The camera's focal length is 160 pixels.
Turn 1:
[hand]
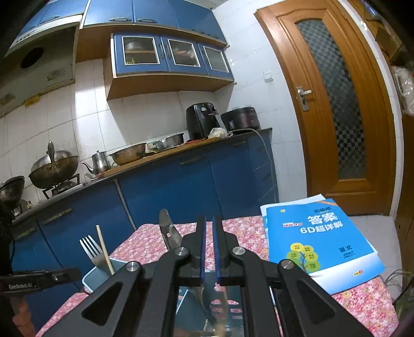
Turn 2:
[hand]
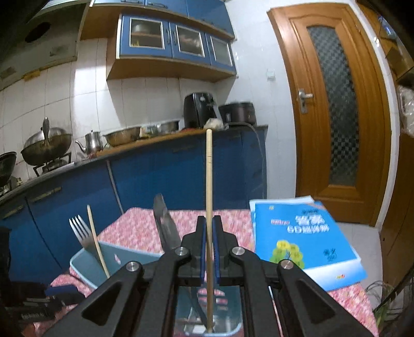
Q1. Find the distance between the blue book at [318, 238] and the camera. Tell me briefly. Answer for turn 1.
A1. Somewhere near 8.9 in.

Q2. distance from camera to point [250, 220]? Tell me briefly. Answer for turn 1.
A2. The depth is 15.2 in.

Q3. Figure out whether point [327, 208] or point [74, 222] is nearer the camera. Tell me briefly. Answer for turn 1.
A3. The closer one is point [327, 208].

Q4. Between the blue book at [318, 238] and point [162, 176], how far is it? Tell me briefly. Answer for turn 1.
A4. My estimate is 23.7 in.

